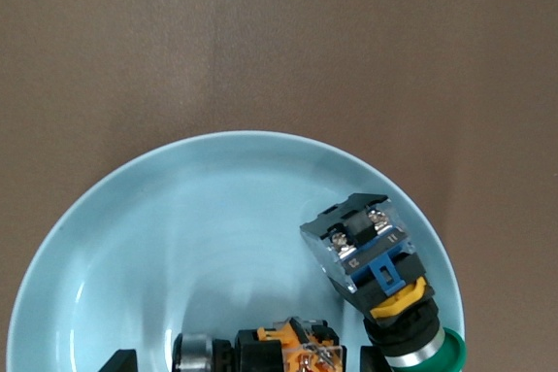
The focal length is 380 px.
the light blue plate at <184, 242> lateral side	left
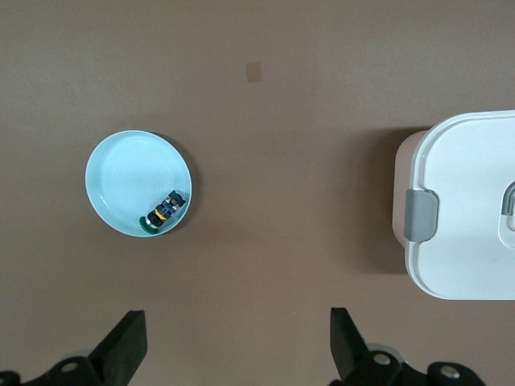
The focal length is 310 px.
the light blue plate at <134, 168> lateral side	left
